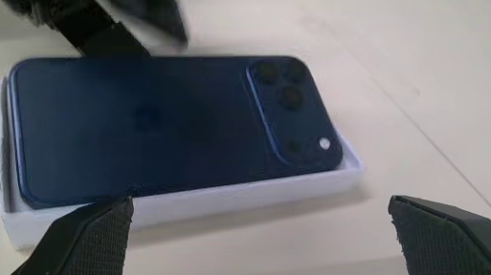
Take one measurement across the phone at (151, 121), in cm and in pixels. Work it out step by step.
Real span ~ 15.6 cm
Edge pixels: (13, 136), (321, 103)
Apparent span = sqrt((321 - 13)**2 + (136 - 103)**2) = 310 px
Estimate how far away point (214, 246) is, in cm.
16.8
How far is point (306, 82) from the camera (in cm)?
22.1
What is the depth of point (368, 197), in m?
0.209
